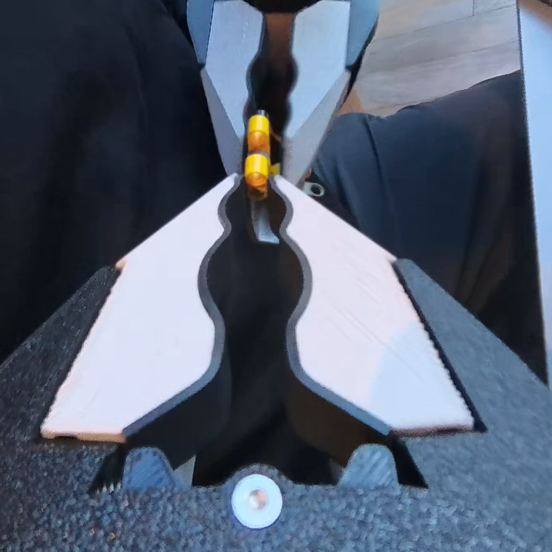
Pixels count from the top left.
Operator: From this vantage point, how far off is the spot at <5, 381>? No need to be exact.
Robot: 7 centimeters
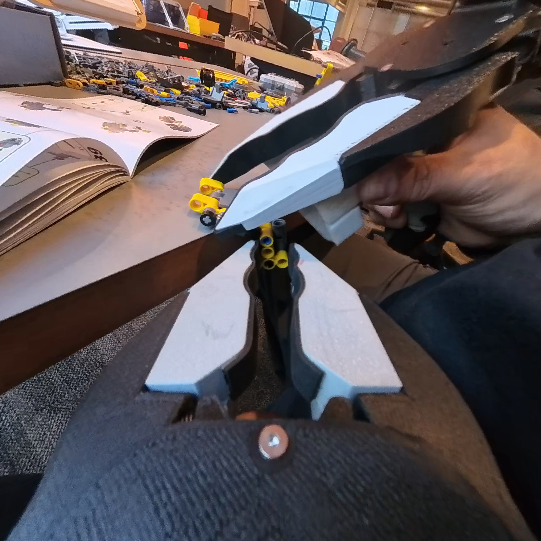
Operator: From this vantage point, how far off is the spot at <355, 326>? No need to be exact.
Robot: 8 centimeters
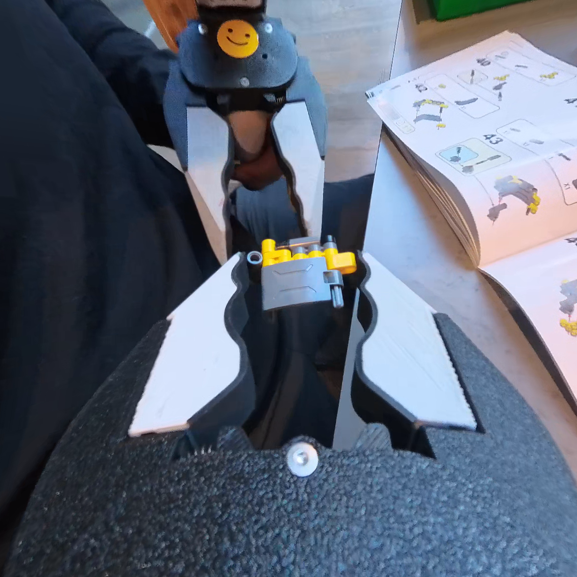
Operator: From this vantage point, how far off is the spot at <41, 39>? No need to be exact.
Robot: 16 centimeters
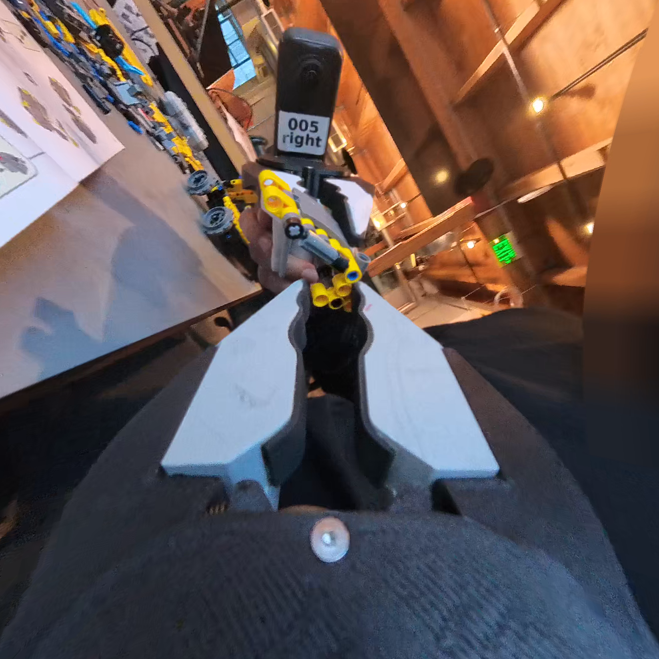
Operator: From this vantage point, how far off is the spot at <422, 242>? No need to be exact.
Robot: 415 centimeters
